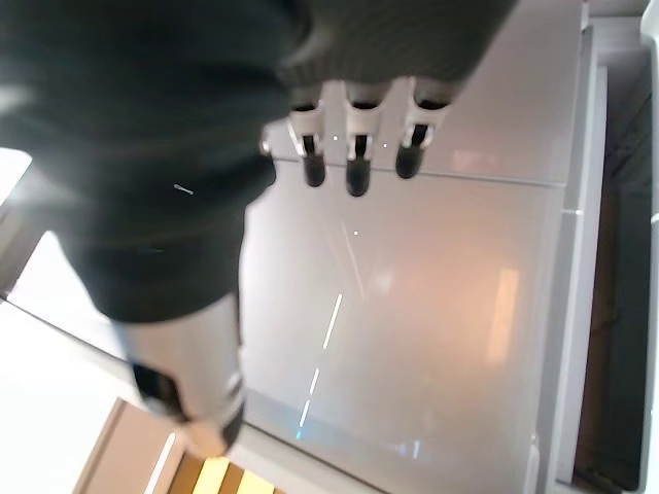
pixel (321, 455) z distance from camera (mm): 402
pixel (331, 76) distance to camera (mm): 71
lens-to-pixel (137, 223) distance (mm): 59
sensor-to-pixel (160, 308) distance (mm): 68
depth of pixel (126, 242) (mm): 60
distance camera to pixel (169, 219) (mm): 60
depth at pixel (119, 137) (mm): 50
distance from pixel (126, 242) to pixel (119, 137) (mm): 19
